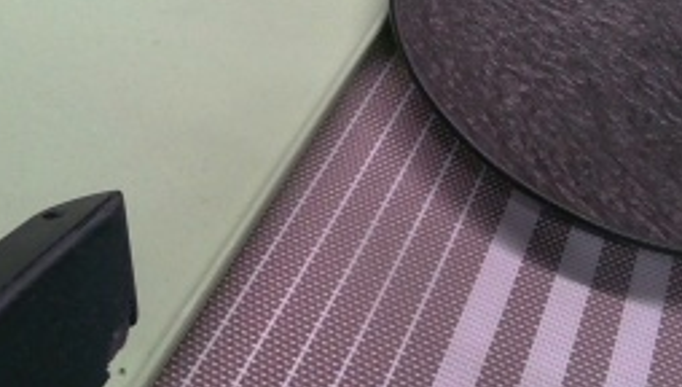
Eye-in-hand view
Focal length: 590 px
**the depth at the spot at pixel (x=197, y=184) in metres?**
Around 0.205 metres

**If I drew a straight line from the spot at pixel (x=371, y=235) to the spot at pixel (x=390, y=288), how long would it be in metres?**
Around 0.020 metres

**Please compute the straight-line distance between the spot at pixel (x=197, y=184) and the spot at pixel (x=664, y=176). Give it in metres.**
Around 0.159 metres

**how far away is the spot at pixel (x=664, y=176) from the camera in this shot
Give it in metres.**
Around 0.191 metres

